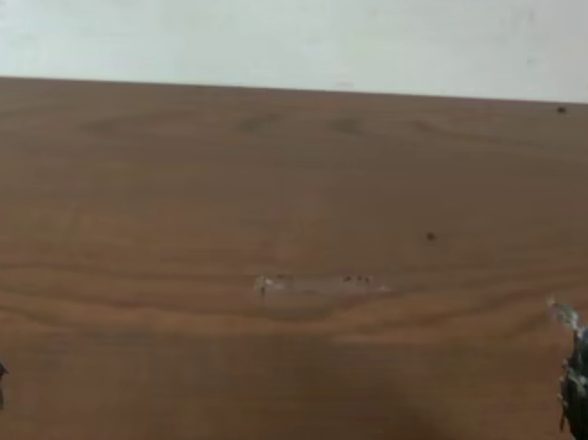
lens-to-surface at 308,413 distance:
29.2 cm
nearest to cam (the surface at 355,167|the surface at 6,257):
The surface at 6,257
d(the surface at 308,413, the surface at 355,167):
24.5 cm
